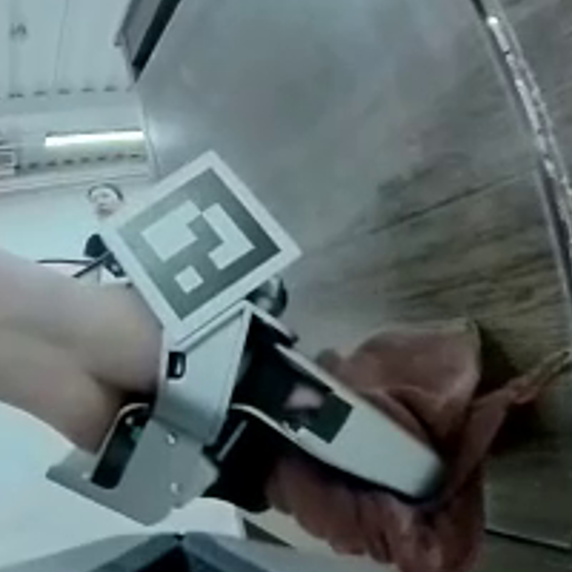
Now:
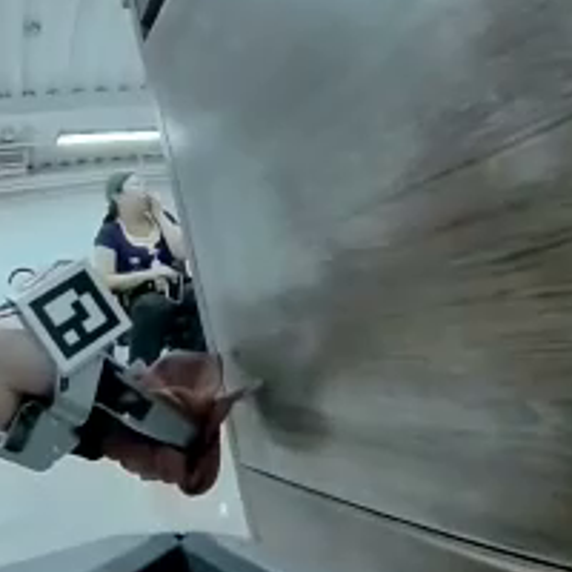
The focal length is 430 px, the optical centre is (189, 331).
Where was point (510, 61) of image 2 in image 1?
[421, 151]
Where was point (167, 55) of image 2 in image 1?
[158, 99]
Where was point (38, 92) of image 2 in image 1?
[25, 95]
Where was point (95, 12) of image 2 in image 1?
[81, 16]
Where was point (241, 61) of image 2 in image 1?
[222, 118]
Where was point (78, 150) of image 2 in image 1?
[65, 150]
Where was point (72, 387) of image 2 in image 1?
moved
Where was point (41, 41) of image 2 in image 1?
[28, 44]
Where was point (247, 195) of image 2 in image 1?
hidden
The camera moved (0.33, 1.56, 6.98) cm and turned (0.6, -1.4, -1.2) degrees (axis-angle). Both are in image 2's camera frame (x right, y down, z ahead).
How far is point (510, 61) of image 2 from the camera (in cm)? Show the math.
Same point in image 1: (421, 151)
Lens distortion: too large to triangulate
Depth by eye ~ 12.9 cm
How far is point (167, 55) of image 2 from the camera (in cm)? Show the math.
Same point in image 1: (158, 99)
Lens distortion: too large to triangulate
Depth by eye ~ 38.6 cm
